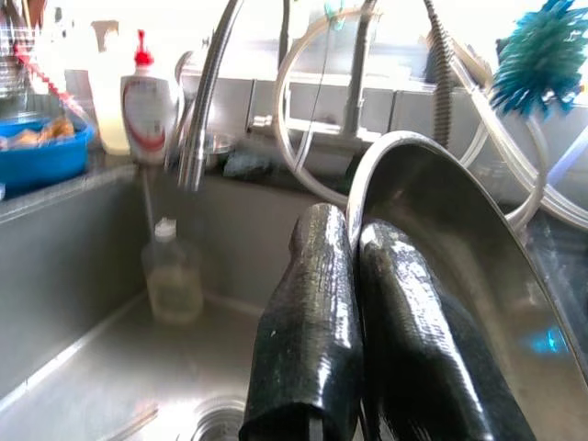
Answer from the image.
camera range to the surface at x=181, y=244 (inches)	21.6
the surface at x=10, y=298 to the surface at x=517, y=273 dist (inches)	19.8
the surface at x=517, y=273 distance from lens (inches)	8.2
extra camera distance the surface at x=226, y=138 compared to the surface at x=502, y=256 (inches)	14.1
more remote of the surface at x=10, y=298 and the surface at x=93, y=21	surface at x=93, y=21
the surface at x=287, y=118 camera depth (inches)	19.3
